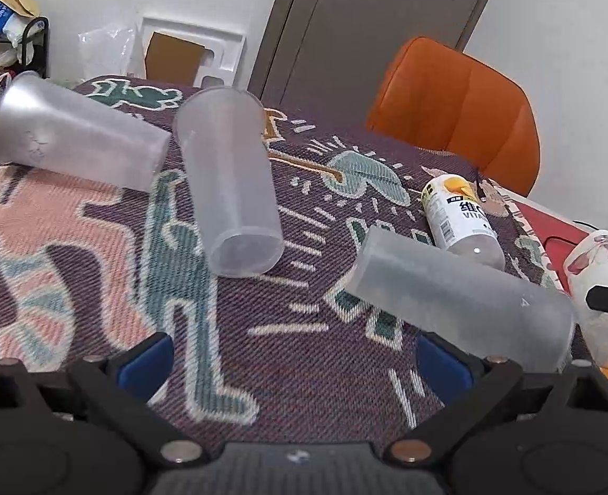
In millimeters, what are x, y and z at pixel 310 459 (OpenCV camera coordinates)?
(1, 36, 60)

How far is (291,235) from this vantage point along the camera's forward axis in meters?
0.34

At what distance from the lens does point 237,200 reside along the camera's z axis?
262 millimetres

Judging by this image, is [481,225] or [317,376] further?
[481,225]

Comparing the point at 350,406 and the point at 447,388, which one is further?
the point at 350,406

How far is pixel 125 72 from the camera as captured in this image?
1.30m

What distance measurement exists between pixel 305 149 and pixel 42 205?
0.948ft

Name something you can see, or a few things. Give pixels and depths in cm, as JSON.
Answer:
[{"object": "vitamin drink bottle", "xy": [459, 221], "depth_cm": 35.6}, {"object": "cloth", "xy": [38, 261], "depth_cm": 22.9}]

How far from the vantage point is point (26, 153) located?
26.3 cm

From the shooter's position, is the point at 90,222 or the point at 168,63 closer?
the point at 90,222

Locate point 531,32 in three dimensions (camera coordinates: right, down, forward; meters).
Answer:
(0.863, -0.802, 1.129)

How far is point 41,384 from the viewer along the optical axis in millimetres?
76

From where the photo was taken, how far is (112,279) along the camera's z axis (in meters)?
0.24

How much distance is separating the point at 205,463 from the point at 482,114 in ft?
3.08

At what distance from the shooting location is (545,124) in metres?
1.07

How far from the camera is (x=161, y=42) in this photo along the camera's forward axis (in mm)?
1394

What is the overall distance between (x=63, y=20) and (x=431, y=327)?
185.9 centimetres

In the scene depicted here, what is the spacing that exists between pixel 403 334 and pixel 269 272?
0.12m
